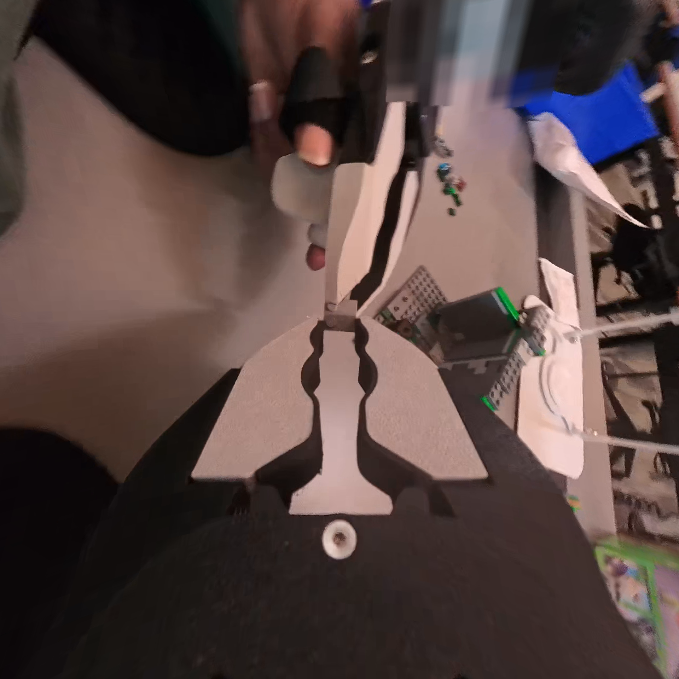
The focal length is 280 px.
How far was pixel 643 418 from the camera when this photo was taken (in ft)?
8.16

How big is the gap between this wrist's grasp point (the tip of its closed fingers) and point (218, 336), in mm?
94

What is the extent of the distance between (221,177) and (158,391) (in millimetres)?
157

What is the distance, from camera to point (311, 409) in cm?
8.0

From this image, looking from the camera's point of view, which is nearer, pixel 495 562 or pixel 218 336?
pixel 495 562

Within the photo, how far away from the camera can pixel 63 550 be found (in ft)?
0.41

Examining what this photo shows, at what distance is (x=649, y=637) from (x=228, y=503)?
560mm

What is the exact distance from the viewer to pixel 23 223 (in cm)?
15.1

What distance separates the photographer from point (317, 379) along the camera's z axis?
4.29 inches

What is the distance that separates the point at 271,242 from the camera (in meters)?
0.22

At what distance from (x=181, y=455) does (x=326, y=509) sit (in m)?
0.17

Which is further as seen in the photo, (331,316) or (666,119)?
(666,119)

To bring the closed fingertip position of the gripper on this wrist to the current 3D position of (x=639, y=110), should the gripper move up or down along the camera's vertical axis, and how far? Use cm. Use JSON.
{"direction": "up", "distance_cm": 37.0}

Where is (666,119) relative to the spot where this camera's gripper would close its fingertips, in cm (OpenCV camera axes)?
(168.7, -112.9, 132.7)

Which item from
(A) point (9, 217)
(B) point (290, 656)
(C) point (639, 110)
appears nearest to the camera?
(B) point (290, 656)

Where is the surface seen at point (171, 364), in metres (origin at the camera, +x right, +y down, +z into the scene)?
(-0.103, 0.015, 0.175)

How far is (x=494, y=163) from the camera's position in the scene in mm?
429

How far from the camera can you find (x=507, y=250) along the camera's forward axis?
0.40m

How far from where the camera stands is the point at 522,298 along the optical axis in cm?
40.5

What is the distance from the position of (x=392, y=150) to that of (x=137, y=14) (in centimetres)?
20.2

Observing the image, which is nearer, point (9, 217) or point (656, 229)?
point (9, 217)

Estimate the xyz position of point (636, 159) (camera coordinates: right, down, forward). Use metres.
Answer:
(4.021, -2.436, 3.858)

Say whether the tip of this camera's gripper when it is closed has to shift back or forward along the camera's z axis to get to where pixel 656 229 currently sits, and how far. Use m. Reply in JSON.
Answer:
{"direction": "forward", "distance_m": 1.464}

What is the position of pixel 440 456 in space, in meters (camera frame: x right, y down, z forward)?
(0.024, 0.028, 0.068)

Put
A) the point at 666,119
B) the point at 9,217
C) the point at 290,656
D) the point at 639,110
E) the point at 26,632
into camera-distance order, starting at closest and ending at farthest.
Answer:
the point at 290,656 < the point at 26,632 < the point at 9,217 < the point at 639,110 < the point at 666,119

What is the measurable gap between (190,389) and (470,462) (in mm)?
166

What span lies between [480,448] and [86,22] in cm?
29.2
